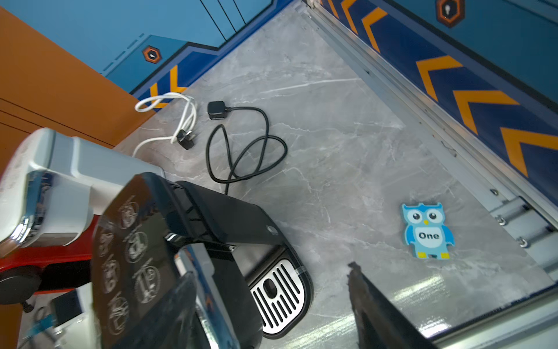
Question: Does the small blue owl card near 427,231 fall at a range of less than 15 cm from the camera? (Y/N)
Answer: N.

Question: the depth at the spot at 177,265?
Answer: Along the camera's viewing axis, the spot at 177,265 is 14.2 cm out.

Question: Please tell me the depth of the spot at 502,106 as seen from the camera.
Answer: The range from the camera to the spot at 502,106 is 26.5 cm.

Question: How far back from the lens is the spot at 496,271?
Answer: The camera's distance to the spot at 496,271 comes out to 24.9 cm.

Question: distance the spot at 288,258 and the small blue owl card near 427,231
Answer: A string stretched from the spot at 288,258 to the small blue owl card near 427,231 would measure 20.5 cm.

